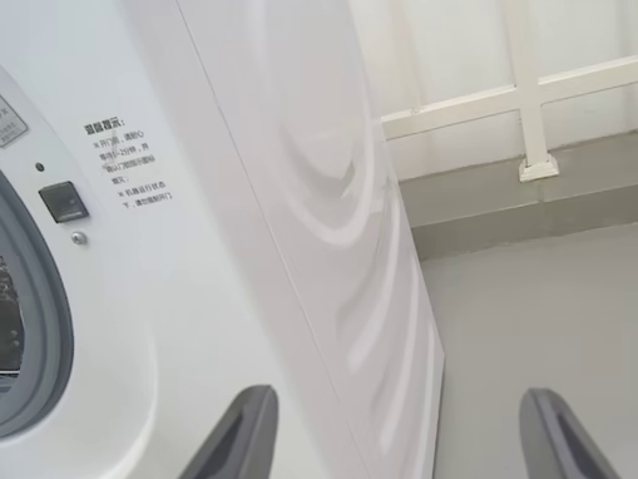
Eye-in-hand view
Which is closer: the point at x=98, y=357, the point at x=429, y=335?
point at x=98, y=357
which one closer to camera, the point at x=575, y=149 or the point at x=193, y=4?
point at x=193, y=4
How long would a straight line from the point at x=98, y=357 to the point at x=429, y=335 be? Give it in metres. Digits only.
0.485
